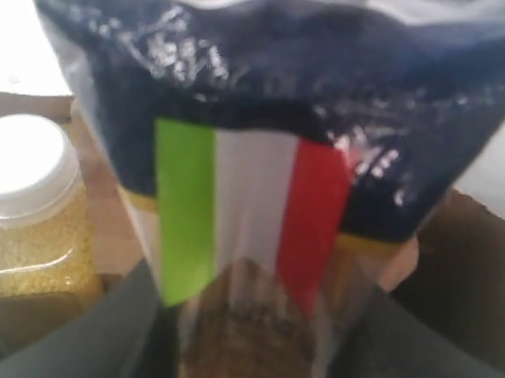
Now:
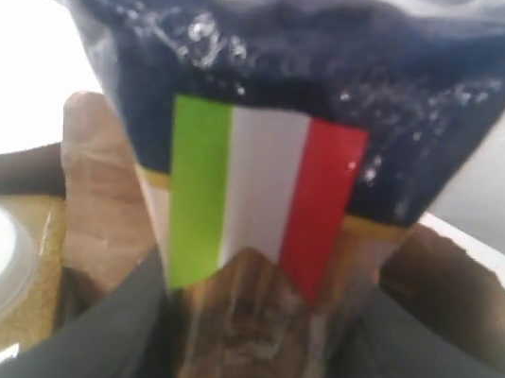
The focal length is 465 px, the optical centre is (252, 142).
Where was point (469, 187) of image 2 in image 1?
[494, 160]
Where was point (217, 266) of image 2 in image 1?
moved
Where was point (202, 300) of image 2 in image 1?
moved
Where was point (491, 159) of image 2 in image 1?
out of view
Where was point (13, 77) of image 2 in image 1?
[41, 46]
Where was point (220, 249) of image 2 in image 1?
moved
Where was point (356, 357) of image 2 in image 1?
on the gripper
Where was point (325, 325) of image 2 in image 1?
on the gripper
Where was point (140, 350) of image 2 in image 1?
on the gripper
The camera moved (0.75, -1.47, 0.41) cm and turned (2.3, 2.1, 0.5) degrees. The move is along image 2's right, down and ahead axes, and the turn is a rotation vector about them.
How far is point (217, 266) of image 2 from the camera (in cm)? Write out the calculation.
Same point in image 1: it moved, so can't triangulate
Depth ≈ 8.0 cm
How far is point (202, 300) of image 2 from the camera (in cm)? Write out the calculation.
Same point in image 1: it moved, so can't triangulate
Depth ≈ 7.9 cm
